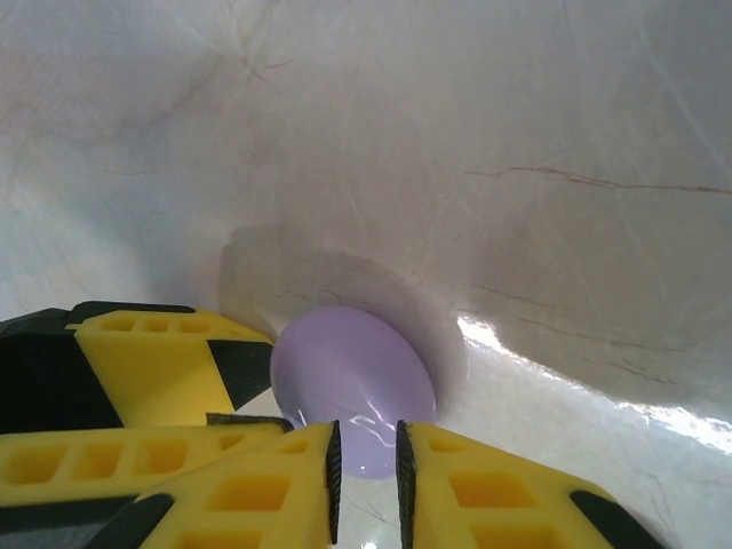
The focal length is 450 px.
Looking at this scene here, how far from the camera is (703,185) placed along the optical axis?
71mm

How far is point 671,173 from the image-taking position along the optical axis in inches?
2.87

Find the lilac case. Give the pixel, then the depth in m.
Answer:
(351, 389), 0.110 m

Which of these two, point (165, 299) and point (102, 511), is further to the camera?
point (165, 299)

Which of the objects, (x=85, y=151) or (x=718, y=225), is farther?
(x=85, y=151)

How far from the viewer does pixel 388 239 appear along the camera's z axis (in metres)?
0.111

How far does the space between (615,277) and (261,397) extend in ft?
0.427

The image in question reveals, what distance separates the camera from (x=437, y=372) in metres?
0.117

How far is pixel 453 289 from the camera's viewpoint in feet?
0.345

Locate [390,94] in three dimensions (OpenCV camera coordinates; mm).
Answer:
(6, -39, 97)

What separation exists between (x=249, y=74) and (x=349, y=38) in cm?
3.3

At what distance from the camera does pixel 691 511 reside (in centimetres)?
9.1

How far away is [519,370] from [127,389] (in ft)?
0.388

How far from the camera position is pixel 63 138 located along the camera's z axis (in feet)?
0.624

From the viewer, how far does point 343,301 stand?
0.419ft

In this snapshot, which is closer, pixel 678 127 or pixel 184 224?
pixel 678 127

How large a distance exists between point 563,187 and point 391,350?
53mm

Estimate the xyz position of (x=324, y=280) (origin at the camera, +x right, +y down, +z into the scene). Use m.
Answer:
(-0.010, 0.001, 0.129)
